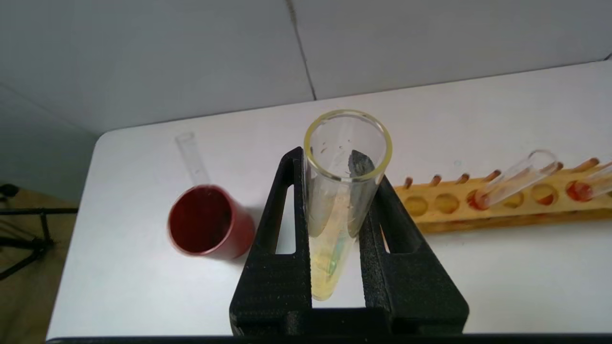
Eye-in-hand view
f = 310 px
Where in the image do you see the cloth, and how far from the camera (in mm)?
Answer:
I can't tell, because I don't see any cloth.
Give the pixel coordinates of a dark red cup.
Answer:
(205, 222)
